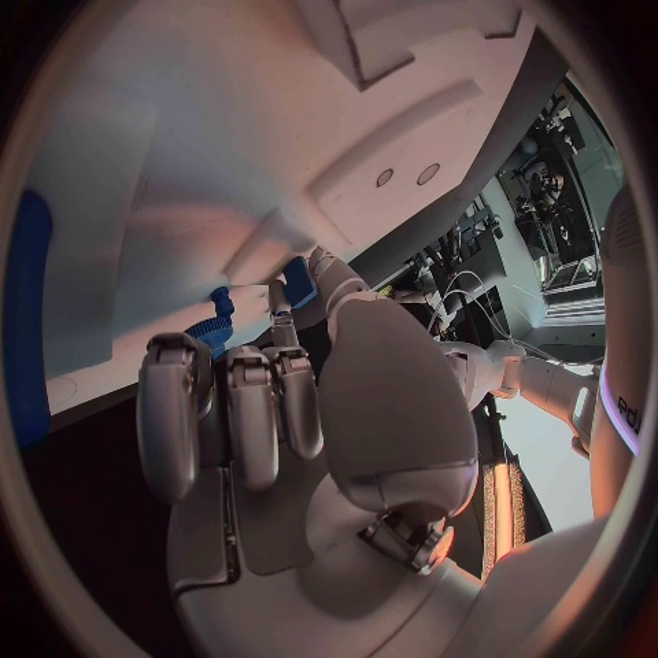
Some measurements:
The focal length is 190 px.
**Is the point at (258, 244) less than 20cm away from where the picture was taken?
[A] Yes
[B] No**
[A]

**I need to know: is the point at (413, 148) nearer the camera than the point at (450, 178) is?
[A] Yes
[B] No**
[A]

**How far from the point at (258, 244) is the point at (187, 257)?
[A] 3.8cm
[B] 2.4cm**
[A]

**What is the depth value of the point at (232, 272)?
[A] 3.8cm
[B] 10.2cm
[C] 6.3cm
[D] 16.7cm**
[B]

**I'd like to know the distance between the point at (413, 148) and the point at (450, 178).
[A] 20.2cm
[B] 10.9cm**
[B]

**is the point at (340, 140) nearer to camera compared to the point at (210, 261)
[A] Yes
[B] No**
[A]

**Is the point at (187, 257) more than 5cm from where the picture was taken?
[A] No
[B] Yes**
[B]

